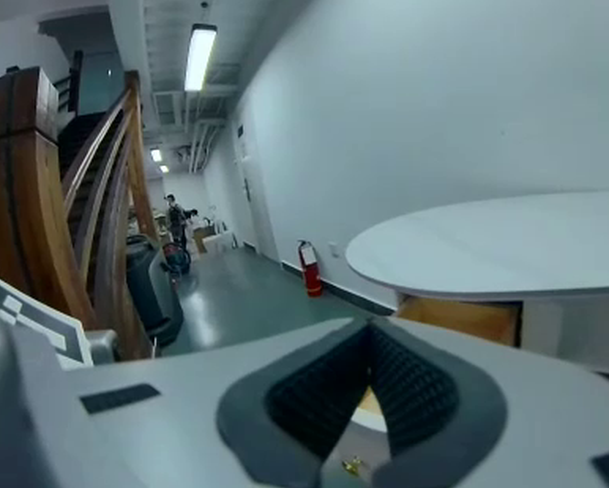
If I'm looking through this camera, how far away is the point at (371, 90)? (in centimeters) 95.8cm.
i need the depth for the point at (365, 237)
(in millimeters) 560mm.
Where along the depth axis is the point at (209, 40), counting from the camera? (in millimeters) 1563mm.
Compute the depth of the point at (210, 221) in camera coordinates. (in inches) 245.6in.
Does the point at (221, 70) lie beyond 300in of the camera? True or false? False.
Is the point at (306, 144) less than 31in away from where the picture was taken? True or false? False.
